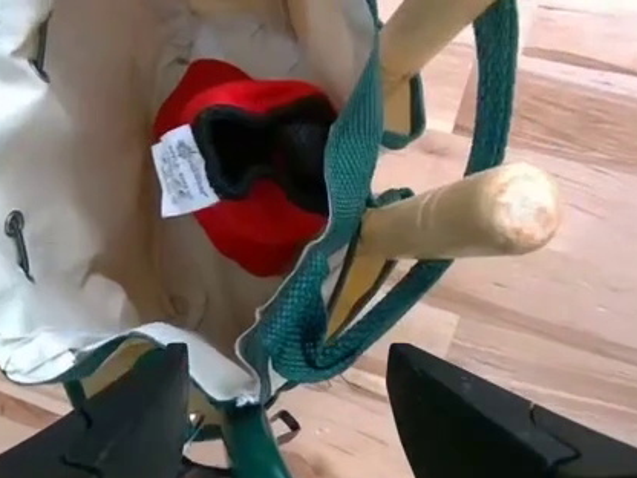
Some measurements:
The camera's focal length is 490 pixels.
**Question:** Of the green handle at (256, 451) and the bag at (3, 169), which would the gripper's fingertips have to travel farther to reach?
**Answer:** bag

**Question:** In the direction the gripper is pointing, would moving 100 mm leave the fingertips short of the red glove at (248, 169)? Reply YES or NO.
**Answer:** NO

**Question:** To reach the red glove at (248, 169), does the bag at (3, 169) need to go left or right, judging by the image?
**Answer:** right

**Question:** To be placed on the red glove at (248, 169), does the green handle at (256, 451) have to go down or up in the frame?
**Answer:** up

